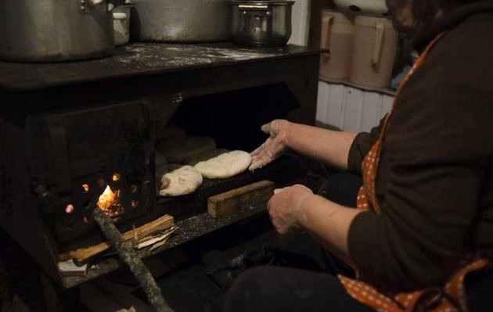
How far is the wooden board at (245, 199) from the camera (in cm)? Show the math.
Edges: (207, 210), (275, 187)
Actual size ≈ 23.3 cm
Size in the image = sqrt((275 - 207)^2 + (210 - 187)^2) = 72 px
Focal length ≈ 510 px
Distance from the camera = focal length * actual size / size in the image = 510 * 23.3 / 72 = 165.0 cm
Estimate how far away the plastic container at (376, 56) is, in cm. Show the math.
Edges: (377, 17), (370, 88)
Actual size ≈ 31.3 cm
Size in the image = sqrt((377 - 370)^2 + (88 - 17)^2) = 71 px
Distance from the camera = focal length * actual size / size in the image = 510 * 31.3 / 71 = 224.8 cm
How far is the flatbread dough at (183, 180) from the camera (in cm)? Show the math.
Edges: (160, 180), (203, 180)
Actual size ≈ 12.9 cm
Size in the image = 203 - 160 = 43 px
Distance from the camera = focal length * actual size / size in the image = 510 * 12.9 / 43 = 153.0 cm
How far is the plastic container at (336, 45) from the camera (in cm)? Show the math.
Edges: (338, 11), (334, 82)
Actual size ≈ 32.3 cm
Size in the image = sqrt((338 - 334)^2 + (82 - 11)^2) = 71 px
Distance from the camera = focal length * actual size / size in the image = 510 * 32.3 / 71 = 232.0 cm
